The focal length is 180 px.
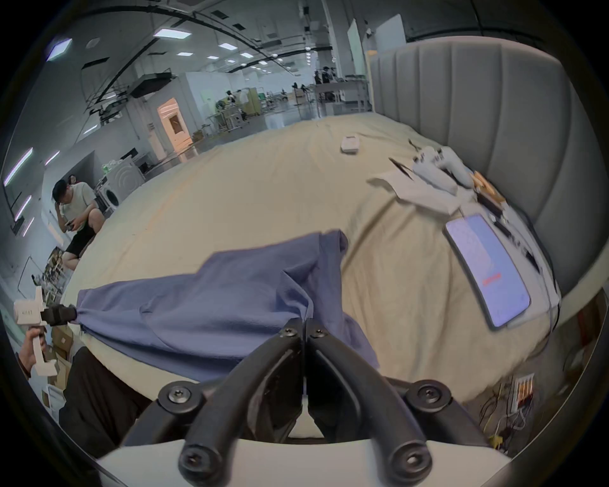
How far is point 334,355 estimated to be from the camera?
0.071 meters

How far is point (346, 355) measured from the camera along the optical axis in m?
0.070

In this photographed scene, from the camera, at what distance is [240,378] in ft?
0.182

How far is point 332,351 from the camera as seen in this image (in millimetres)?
74

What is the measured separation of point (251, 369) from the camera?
0.061 m

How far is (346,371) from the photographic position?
6.1 centimetres
